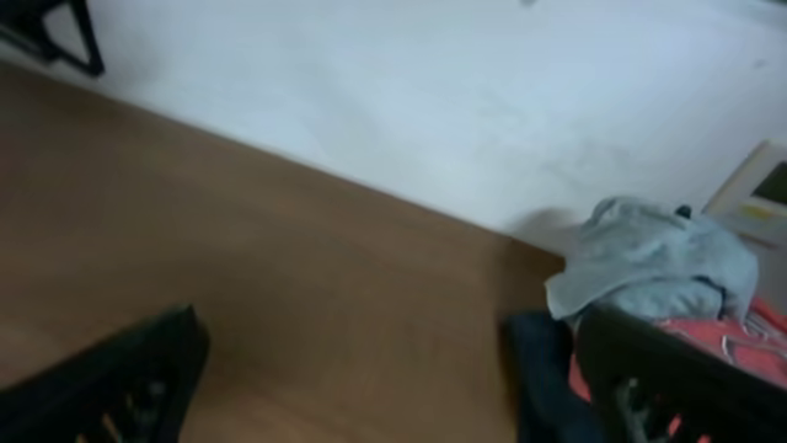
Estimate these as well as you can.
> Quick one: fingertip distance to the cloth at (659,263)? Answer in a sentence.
Distance from the claw tips to the cloth at (659,263) is estimated at 0.362 meters.
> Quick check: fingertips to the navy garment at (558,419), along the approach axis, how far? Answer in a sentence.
The forward offset of the navy garment from the gripper's fingertips along the gripper's axis is 0.176 meters.
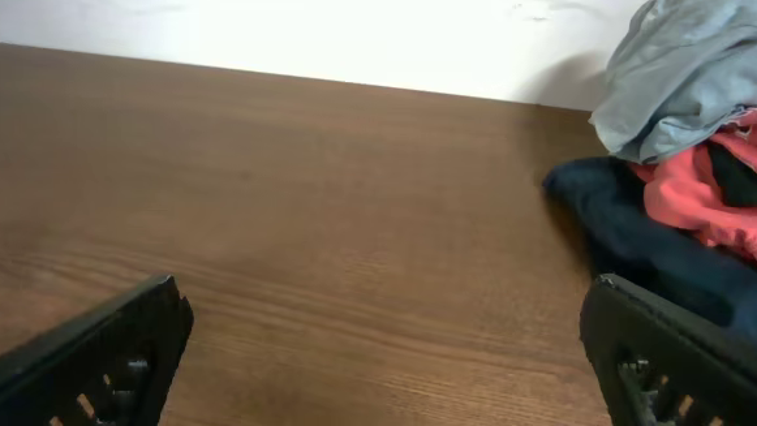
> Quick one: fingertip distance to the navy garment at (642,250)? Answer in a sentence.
Distance from the claw tips to the navy garment at (642,250) is estimated at 0.266 meters.
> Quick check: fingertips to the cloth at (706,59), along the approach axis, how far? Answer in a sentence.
The forward offset of the cloth at (706,59) from the gripper's fingertips along the gripper's axis is 0.238 meters.
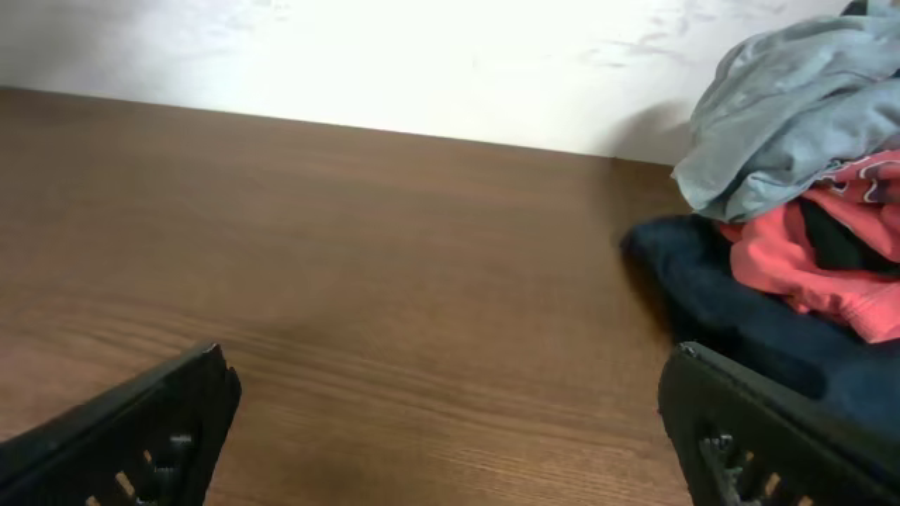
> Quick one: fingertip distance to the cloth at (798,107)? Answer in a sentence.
Distance from the claw tips to the cloth at (798,107) is estimated at 0.330 meters.
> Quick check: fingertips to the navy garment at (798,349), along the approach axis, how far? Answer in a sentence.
The forward offset of the navy garment at (798,349) from the gripper's fingertips along the gripper's axis is 0.139 meters.
